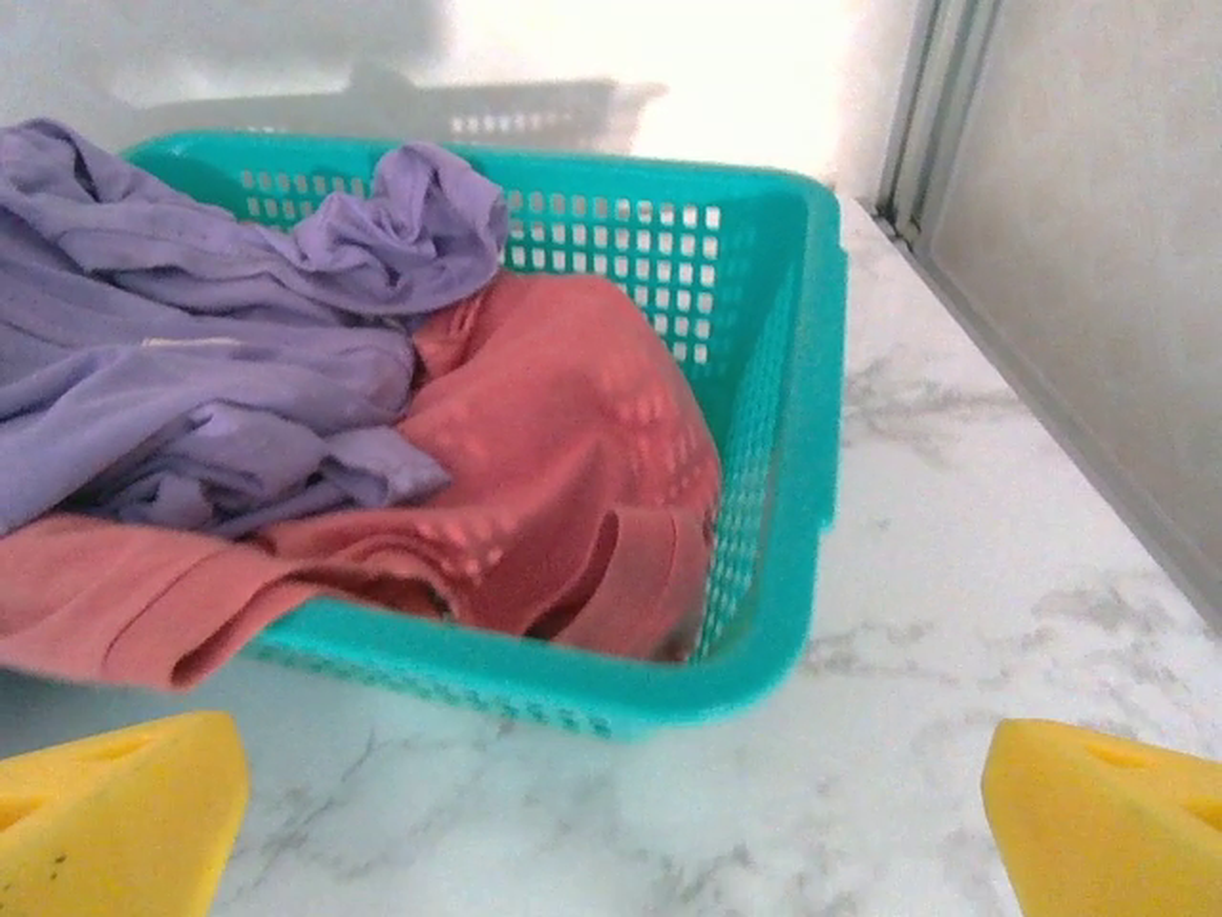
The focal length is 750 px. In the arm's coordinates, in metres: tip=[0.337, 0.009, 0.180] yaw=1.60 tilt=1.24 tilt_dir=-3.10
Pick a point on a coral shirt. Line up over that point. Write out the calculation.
Coral shirt: pixel (554, 459)
Spot straight below the gripper: below the image
Gap right in the image ≈ -0.028 m
Gap up in the image ≈ 0.164 m
Image right, in the arm's axes = (cos(yaw), sin(yaw)) = (cos(1.60), sin(1.60)) = (-0.029, 1.000)
Image up, in the arm's axes = (-sin(yaw), cos(yaw)) = (-1.000, -0.029)
Move = gap right * image right + gap up * image up = -0.028 * (-0.029, 1.000) + 0.164 * (-1.000, -0.029) = (-0.163, -0.033) m
Target = tip + move = (0.337, 0.009) + (-0.163, -0.033) = (0.174, -0.024) m
Length of the move = sqrt((-0.163)^2 + (-0.033)^2) = 0.166 m
Already lined up (within 0.02 m)? 0.166 >= 0.02, so no
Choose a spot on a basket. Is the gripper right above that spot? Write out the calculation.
Basket: pixel (781, 383)
Spot straight below the gripper: below the image
Gap right in the image ≈ 0.052 m
Gap up in the image ≈ 0.157 m
Image right, in the arm's axes = (cos(yaw), sin(yaw)) = (cos(1.60), sin(1.60)) = (-0.029, 1.000)
Image up, in the arm's axes = (-sin(yaw), cos(yaw)) = (-1.000, -0.029)
Move = gap right * image right + gap up * image up = 0.052 * (-0.029, 1.000) + 0.157 * (-1.000, -0.029) = (-0.159, 0.047) m
Target = tip + move = (0.337, 0.009) + (-0.159, 0.047) = (0.178, 0.056) m
Length of the move = sqrt((-0.159)^2 + 0.047^2) = 0.166 m
Lined up (within 0.02 m)? 0.166 >= 0.02, so no
